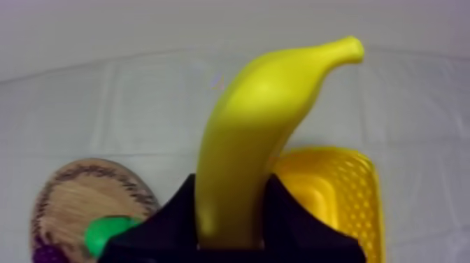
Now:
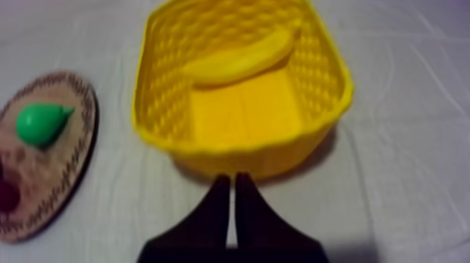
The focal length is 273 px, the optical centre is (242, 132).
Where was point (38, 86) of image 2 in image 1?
[83, 174]
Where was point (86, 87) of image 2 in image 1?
[148, 197]
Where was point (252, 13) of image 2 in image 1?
[321, 163]
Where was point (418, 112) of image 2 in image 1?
[427, 233]
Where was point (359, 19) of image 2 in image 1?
[404, 124]
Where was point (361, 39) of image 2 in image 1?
[402, 154]
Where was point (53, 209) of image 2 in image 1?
out of view
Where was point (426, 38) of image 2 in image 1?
[456, 144]
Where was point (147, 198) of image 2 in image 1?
out of view
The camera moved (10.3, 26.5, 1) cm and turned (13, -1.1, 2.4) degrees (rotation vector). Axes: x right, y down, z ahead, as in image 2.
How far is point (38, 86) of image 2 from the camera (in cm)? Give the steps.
Same point in image 1: (83, 174)
Lens distortion: too large to triangulate
Estimated depth: about 39.0 cm
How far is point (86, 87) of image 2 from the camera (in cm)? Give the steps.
Same point in image 1: (148, 197)
Lens distortion: too large to triangulate
Estimated depth: about 36.0 cm
